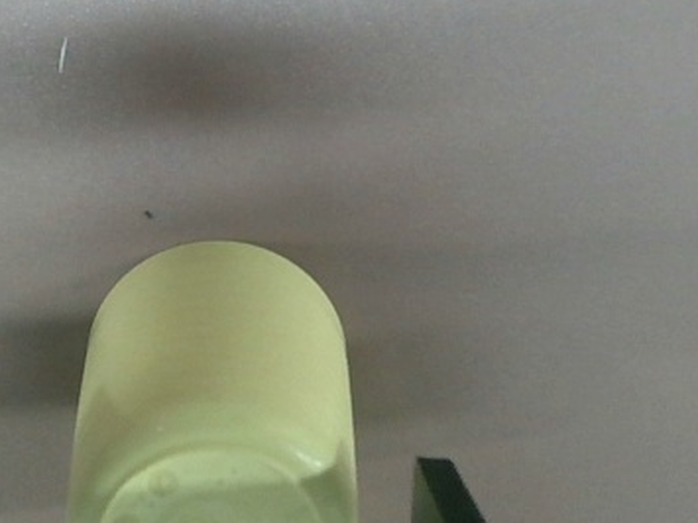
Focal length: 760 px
**Do you see a yellow cup anywhere? Yes or no?**
yes

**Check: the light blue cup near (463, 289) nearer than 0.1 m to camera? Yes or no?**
This photo doesn't show any light blue cup.

**Which sits further from the lens, the spot at (166, 238) or the spot at (282, 480)? Tell me briefly.**
the spot at (166, 238)

